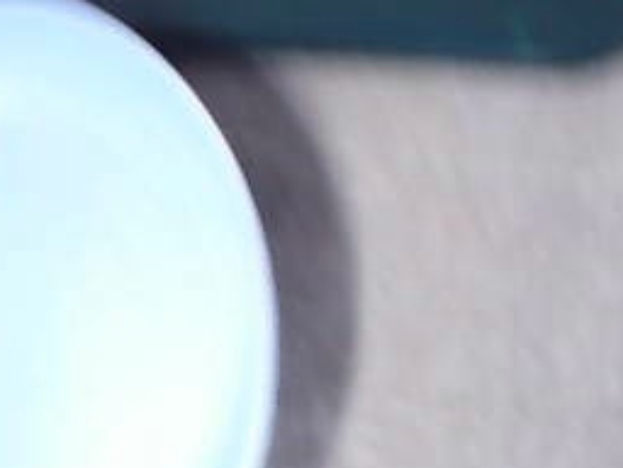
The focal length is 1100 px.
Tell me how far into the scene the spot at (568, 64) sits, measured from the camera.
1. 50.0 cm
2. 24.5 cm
2
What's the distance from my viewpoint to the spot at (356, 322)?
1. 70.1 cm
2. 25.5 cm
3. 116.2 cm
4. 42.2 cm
2
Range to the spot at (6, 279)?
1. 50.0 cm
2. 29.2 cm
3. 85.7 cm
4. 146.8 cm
2
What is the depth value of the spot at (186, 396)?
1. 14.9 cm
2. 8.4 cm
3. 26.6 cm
3
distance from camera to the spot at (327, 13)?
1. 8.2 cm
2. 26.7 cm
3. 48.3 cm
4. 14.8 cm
2
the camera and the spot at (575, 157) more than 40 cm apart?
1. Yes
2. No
2
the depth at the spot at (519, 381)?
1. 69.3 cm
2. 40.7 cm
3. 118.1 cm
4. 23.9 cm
4
